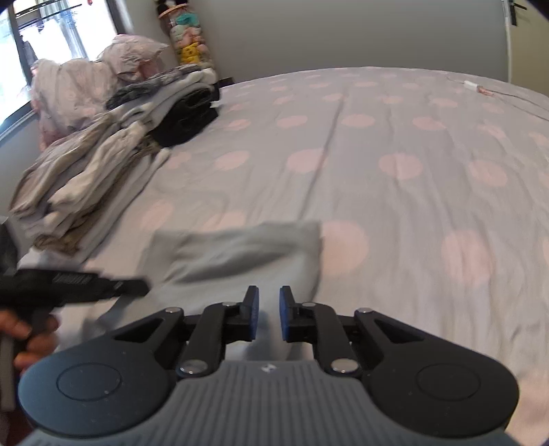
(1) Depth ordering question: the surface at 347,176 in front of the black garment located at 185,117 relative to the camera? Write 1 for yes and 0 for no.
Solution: 1
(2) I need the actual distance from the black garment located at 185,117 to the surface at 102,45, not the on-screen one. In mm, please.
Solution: 2569 mm
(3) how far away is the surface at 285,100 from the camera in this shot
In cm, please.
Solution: 65.4 cm
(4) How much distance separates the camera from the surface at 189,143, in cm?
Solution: 59.0 cm
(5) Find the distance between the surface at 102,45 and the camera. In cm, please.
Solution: 171.1 cm
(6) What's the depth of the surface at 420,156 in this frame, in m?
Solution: 0.333 m
